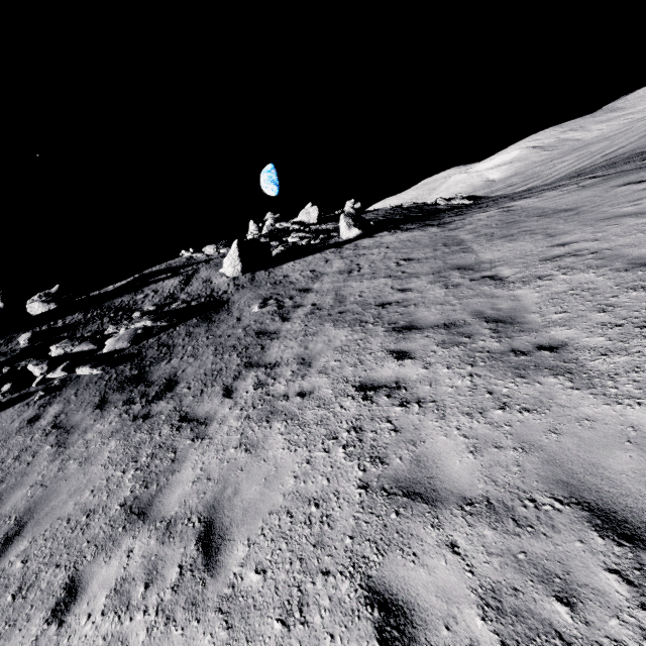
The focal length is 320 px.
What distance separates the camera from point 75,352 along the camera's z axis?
12891mm

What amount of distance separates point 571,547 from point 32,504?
26.9 feet

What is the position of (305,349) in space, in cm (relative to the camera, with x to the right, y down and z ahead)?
(-45, 68, 819)

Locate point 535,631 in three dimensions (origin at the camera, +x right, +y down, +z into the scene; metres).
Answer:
(1.41, 2.05, 2.15)

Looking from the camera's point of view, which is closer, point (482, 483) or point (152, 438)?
point (482, 483)

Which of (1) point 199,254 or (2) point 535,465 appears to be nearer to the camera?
(2) point 535,465

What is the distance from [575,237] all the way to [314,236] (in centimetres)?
2021

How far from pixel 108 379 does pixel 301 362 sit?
697cm

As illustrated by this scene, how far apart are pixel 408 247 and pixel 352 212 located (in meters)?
11.4

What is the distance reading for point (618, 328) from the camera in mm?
4492

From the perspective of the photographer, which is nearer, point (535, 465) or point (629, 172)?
point (535, 465)

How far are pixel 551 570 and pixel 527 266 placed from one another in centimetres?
718

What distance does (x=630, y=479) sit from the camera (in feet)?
9.04

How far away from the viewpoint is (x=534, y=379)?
4.27m

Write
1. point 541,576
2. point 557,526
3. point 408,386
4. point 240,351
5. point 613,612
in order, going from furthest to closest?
1. point 240,351
2. point 408,386
3. point 557,526
4. point 541,576
5. point 613,612

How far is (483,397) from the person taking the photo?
4312mm

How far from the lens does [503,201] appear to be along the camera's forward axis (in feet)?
73.4

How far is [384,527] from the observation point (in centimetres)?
321

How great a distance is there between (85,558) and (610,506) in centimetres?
617

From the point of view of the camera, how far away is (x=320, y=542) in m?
3.33

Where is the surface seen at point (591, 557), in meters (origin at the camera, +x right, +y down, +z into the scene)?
(1.99, 1.73, 2.38)

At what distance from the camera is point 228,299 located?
15.6 meters

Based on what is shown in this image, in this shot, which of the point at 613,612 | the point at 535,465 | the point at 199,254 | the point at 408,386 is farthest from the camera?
the point at 199,254
